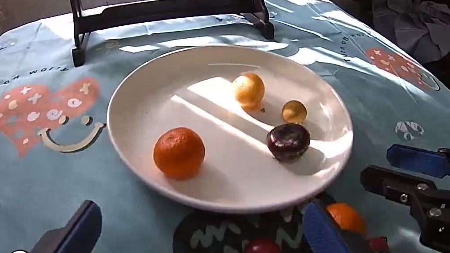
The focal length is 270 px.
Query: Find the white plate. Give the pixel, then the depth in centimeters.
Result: [157, 94], 33 centimeters
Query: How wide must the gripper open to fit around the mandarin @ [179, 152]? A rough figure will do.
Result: 4 centimeters
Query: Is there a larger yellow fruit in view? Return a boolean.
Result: true
